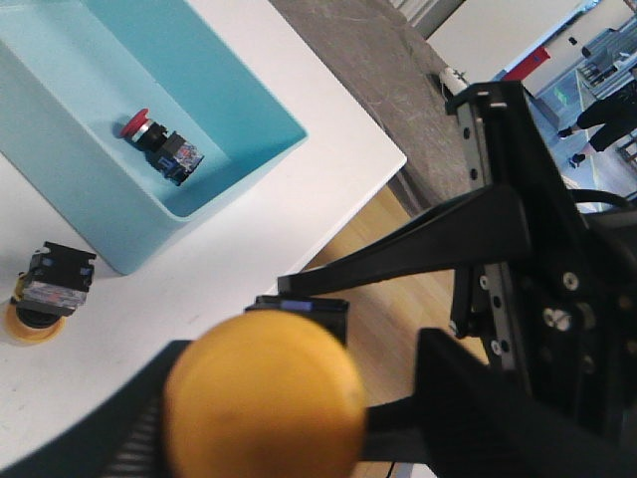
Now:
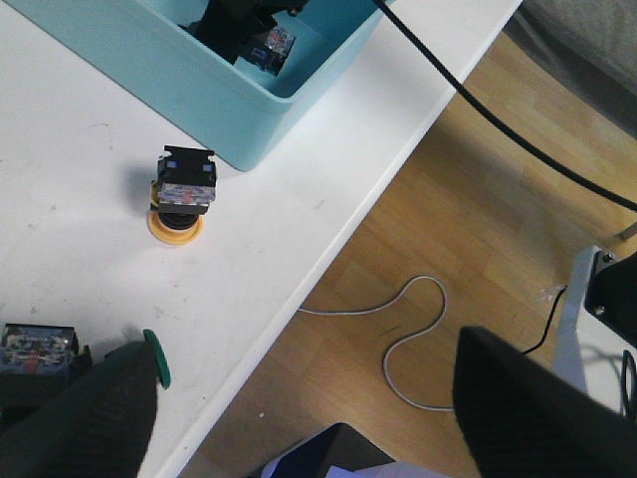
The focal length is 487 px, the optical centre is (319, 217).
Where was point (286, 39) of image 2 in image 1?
[194, 156]
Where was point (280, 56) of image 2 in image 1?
[185, 170]
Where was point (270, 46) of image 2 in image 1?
[178, 159]
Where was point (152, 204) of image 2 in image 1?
[14, 298]
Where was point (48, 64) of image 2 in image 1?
out of view
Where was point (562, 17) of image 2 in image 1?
[435, 185]
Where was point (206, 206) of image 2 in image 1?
[72, 309]
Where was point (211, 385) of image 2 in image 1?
out of view
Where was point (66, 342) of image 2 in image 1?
out of view
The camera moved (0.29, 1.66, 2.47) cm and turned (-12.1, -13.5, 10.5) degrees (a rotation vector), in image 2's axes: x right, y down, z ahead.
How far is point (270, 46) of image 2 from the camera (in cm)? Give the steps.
Same point in image 1: (178, 159)
Lens distortion: small
With the camera's turn undone = (178, 159) rotated by (12.1, 13.5, -10.5) degrees = (275, 72)
Disparity in y = 72 − 46 = 26 px
Pixels from centre = 72 − 217 = -145 px
Depth = (focal length × move down − pixels from centre × move ahead) / disparity = (487 × 1.66 − (-145) × 2.47) / 26 = (808.42 − (-358.15)) / 26 = 1166.57 / 26 = 44.9 cm
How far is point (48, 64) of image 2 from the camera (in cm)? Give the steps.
Same point in image 1: out of view, so can't triangulate
Depth by eye ≈ 38.1 cm
